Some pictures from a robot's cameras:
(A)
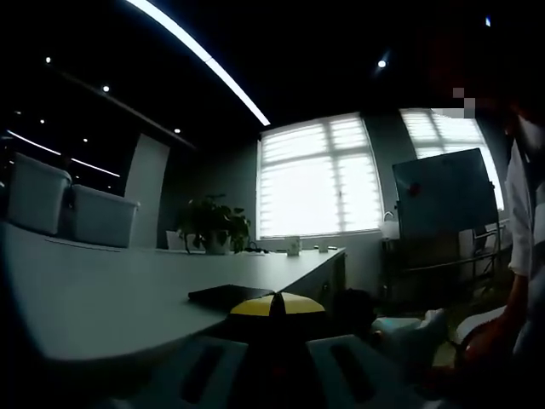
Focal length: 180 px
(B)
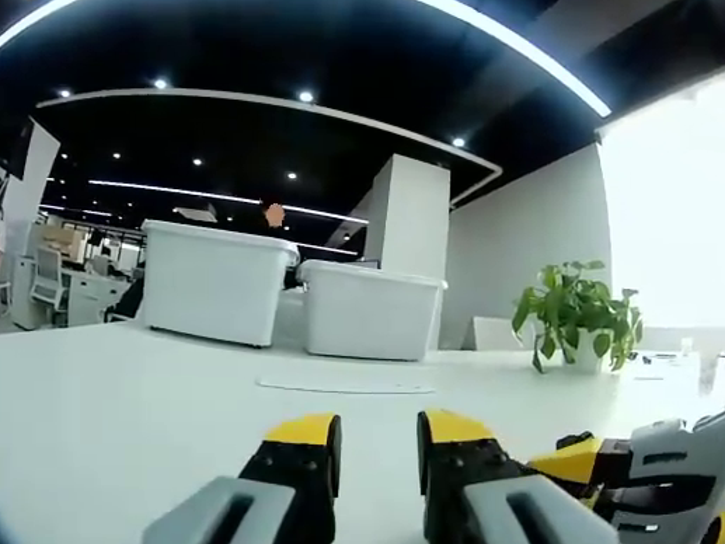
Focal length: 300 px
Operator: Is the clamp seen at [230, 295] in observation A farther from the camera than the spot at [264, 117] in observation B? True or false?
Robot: False.
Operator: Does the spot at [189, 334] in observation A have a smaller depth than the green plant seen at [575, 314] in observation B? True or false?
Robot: True.
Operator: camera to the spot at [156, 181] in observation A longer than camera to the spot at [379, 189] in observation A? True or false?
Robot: True.
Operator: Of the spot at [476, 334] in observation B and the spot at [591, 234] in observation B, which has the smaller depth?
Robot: spot at [476, 334] in observation B
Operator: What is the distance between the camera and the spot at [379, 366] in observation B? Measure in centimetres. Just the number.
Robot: 70
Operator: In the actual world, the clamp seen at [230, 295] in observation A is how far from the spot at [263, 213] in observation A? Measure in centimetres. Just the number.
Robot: 242
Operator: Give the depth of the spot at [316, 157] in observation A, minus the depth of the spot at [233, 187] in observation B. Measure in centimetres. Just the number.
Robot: -220
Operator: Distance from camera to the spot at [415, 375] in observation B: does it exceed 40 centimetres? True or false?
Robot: True.
